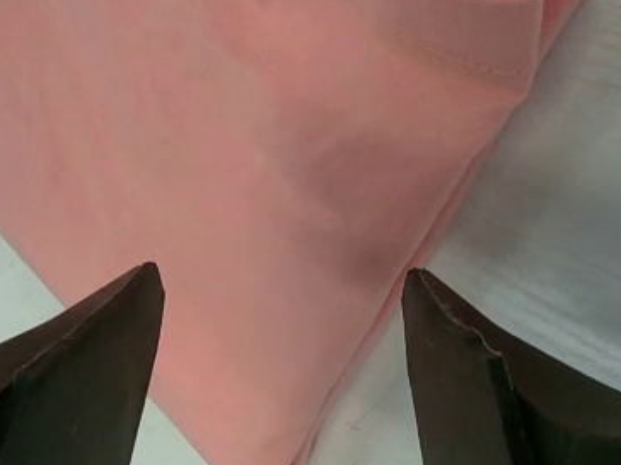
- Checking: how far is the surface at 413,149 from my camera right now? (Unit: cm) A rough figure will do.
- The surface at 413,149 is at a depth of 18 centimetres.
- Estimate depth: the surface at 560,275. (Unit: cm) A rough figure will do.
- From the viewpoint of this photo, the surface at 560,275 is 18 centimetres away.
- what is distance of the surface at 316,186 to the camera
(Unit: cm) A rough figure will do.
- The surface at 316,186 sits 20 centimetres from the camera.
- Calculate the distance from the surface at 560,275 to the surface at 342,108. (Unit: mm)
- Measured in 3D, the distance from the surface at 560,275 to the surface at 342,108 is 75 millimetres.
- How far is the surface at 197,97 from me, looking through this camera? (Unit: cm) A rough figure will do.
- The distance between the lens and the surface at 197,97 is 22 centimetres.
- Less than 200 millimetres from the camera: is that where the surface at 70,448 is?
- Yes
